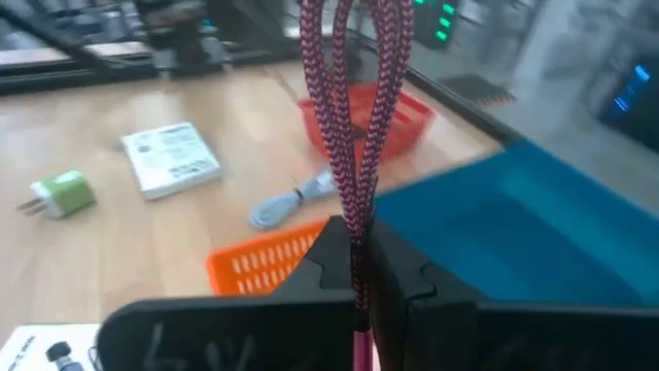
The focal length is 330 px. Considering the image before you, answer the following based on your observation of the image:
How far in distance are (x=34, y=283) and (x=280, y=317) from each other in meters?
0.36

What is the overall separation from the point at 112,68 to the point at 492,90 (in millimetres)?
2941

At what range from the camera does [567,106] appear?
7.989ft

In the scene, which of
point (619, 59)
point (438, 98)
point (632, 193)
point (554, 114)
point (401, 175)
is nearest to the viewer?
point (401, 175)

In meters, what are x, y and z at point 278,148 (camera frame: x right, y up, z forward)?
(-0.072, 0.050, 0.476)

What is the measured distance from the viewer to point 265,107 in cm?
57.0

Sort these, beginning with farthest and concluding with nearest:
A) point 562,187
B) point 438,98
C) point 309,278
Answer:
point 438,98
point 562,187
point 309,278

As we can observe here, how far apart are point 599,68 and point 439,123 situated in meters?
2.35

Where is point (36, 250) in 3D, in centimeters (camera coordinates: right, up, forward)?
(-27.8, -6.4, 31.5)

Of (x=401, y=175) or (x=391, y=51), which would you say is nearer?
(x=391, y=51)

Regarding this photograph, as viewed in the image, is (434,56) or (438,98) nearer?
(438,98)

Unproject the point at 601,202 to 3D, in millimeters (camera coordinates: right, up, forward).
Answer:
(271, -18, 328)

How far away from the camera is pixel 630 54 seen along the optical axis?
2031 millimetres

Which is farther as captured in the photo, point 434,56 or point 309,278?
point 434,56

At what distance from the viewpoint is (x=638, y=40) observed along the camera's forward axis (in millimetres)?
1988

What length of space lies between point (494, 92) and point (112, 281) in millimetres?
3113

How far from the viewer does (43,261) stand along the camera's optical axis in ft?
1.01

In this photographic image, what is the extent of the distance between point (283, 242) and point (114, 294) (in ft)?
0.51

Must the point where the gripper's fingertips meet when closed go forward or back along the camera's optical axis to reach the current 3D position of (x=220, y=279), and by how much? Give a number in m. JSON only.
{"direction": "forward", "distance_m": 0.137}

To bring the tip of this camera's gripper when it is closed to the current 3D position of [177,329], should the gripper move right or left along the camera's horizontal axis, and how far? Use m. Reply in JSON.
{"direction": "left", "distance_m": 0.027}

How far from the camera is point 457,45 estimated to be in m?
3.07

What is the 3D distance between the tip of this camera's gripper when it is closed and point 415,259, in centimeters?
3.5

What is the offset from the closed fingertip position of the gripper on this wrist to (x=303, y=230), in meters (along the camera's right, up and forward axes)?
(-0.032, -0.021, 0.173)

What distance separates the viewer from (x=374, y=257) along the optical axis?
0.08 m

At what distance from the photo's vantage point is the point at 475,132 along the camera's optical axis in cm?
54.0

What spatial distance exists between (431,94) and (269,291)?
1.587 ft

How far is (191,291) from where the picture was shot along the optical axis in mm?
294
